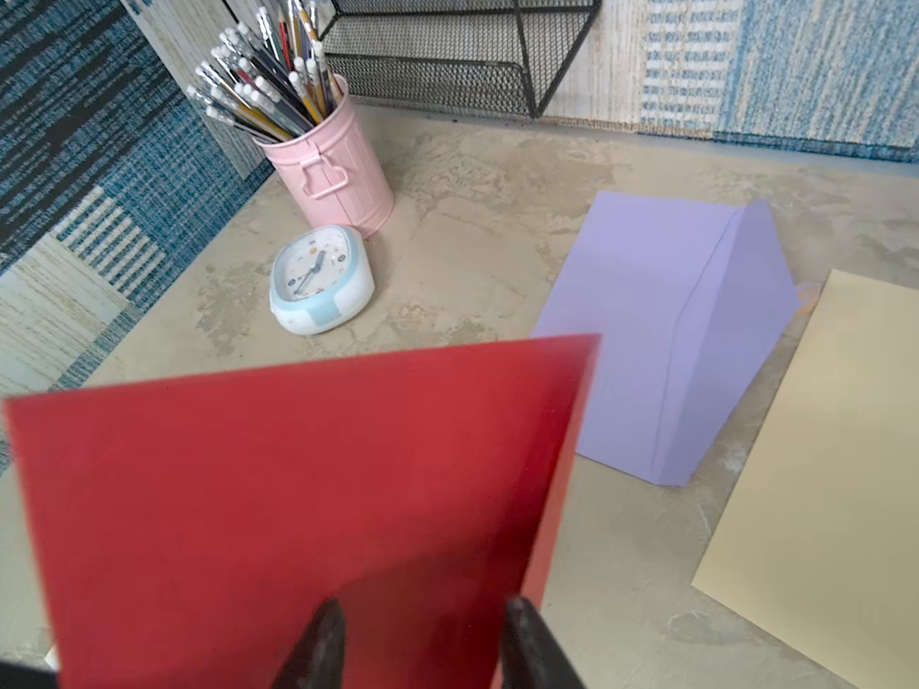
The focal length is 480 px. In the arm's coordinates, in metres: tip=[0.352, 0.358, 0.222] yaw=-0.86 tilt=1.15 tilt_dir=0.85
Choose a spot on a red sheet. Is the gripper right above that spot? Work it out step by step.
Red sheet: at (229, 497)
Where the gripper would land: (441, 649)
Gap right in the image ≈ -0.022 m
Gap up in the image ≈ 0.013 m
Image right, in the arm's axes = (cos(yaw), sin(yaw)) = (cos(-0.86), sin(-0.86)) = (0.652, -0.758)
Image up, in the arm's axes = (-sin(yaw), cos(yaw)) = (0.758, 0.652)
Move = gap right * image right + gap up * image up = -0.022 * (0.652, -0.758) + 0.013 * (0.758, 0.652) = (-0.004, 0.025) m
New position = tip + move = (0.352, 0.358) + (-0.004, 0.025) = (0.348, 0.383) m
Distance to move = sqrt((-0.004)^2 + 0.025^2) = 0.025 m
Lined up (within 0.02 m)? 0.025 >= 0.02, so no
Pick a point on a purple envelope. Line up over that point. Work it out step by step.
Purple envelope: at (675, 274)
Where the gripper would land: (441, 649)
Gap right in the image ≈ 0.139 m
Gap up in the image ≈ 0.249 m
Image right, in the arm's axes = (cos(yaw), sin(yaw)) = (cos(-0.86), sin(-0.86)) = (0.652, -0.758)
Image up, in the arm's axes = (-sin(yaw), cos(yaw)) = (0.758, 0.652)
Move = gap right * image right + gap up * image up = 0.139 * (0.652, -0.758) + 0.249 * (0.758, 0.652) = (0.279, 0.057) m
New position = tip + move = (0.352, 0.358) + (0.279, 0.057) = (0.631, 0.415) m
Distance to move = sqrt(0.279^2 + 0.057^2) = 0.285 m
Already lined up (within 0.02 m)? 0.285 >= 0.02, so no
